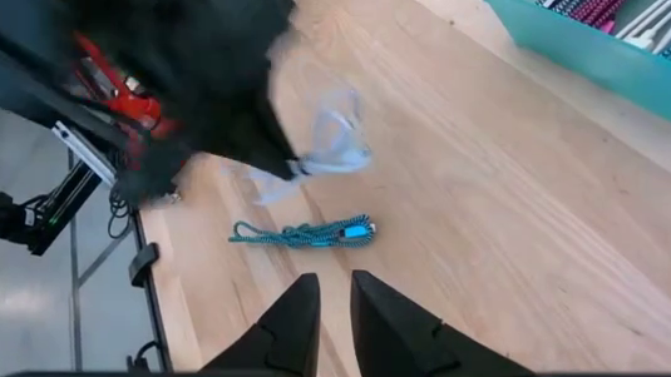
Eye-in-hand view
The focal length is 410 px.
How far apart sideways are the gripper tips and the teal bin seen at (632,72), and in what direction? No need to be exact. 18cm to the right
Tell me whether the jaws would still fall short of the teal bin once pushed 30cm along their axis. No
Does pointing the jaws straight at the teal bin require an upward or a downward shift in the gripper camera image? Up
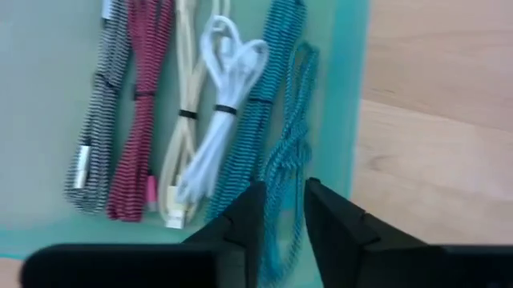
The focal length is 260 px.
How far apart sideways are the gripper tips and the teal bin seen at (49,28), and in what direction? No need to be exact. 17cm to the left
Tell me whether the jaws would still fall short of the teal bin once pushed 6cm along their axis. Yes
Does pointing the jaws straight at the teal bin require an upward or a downward shift in the gripper camera image? Up
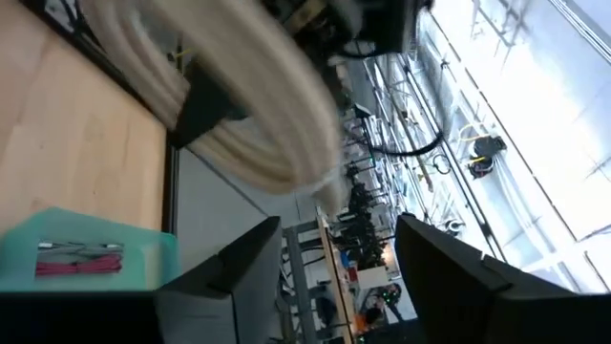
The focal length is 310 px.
How far apart sideways are the gripper tips and the teal bin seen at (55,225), and in what direction? No need to be exact. 33cm to the left
Tell me whether the jaws would still fall short of the teal bin once pushed 40cm along their axis. No
